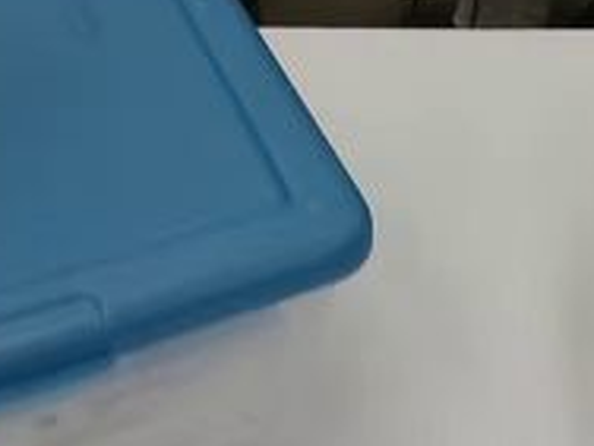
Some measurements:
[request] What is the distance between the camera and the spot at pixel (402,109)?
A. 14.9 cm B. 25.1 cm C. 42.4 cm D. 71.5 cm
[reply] D.
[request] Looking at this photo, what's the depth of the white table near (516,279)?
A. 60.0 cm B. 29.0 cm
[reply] A.
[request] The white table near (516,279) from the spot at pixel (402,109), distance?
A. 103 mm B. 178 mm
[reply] B.
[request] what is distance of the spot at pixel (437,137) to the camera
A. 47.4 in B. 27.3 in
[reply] B.
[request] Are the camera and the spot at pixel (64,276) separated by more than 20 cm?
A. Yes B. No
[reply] A.
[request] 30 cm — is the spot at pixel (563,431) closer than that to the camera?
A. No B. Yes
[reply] A.
